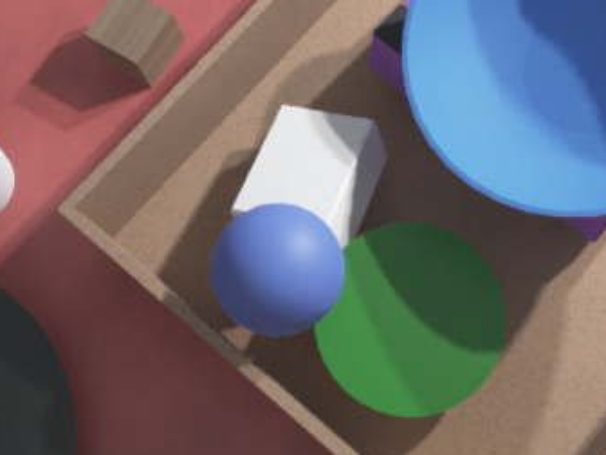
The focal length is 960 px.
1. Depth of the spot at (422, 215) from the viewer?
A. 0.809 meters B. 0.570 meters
B
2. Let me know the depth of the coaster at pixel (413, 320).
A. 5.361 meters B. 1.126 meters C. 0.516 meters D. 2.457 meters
C
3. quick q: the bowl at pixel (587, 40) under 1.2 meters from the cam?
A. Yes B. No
A
